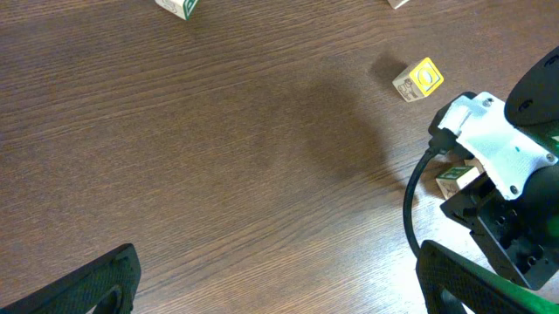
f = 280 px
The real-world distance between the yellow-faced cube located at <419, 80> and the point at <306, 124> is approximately 123mm.
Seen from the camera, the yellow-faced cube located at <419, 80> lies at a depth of 286mm.
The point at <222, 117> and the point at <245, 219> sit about 103mm from each other.
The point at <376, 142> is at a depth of 308mm.
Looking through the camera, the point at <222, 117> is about 278mm away.
